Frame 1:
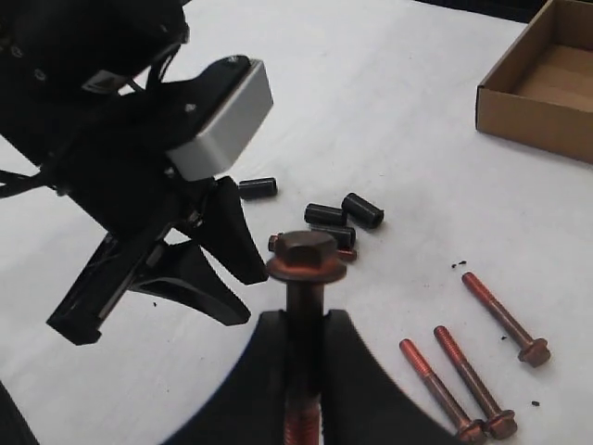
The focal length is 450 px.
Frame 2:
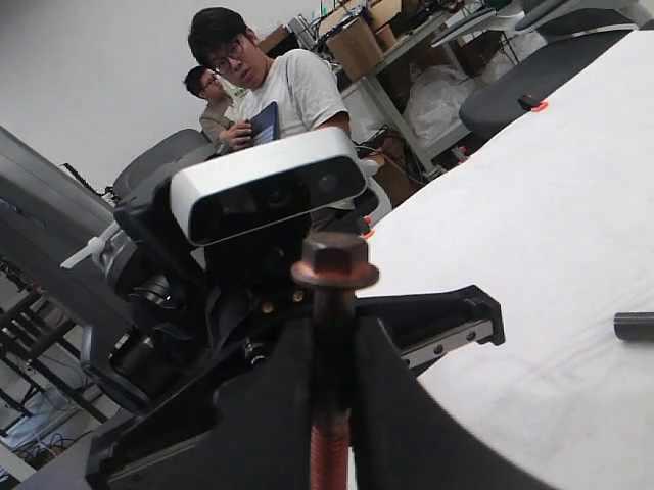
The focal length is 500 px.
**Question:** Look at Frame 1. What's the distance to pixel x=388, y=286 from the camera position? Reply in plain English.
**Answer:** The distance from the camera to pixel x=388, y=286 is 34.1 cm.

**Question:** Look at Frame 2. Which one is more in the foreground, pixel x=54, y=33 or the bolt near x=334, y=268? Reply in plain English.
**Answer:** Between pixel x=54, y=33 and the bolt near x=334, y=268, the lens is nearest to the bolt near x=334, y=268.

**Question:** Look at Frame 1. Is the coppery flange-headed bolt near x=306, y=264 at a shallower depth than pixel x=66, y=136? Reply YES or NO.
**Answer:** YES

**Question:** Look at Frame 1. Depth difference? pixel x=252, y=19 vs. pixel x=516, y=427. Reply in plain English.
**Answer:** Seen from the camera, pixel x=252, y=19 lies further off than pixel x=516, y=427 by about 38.5 cm.

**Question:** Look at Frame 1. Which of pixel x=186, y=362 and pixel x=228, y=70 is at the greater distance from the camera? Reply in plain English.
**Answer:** When pixel x=186, y=362 and pixel x=228, y=70 are compared by camera distance, the farther is pixel x=186, y=362.

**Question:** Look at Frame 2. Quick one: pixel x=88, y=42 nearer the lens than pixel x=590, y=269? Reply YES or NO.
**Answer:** NO

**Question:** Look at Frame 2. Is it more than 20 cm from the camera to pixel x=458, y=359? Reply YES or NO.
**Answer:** YES

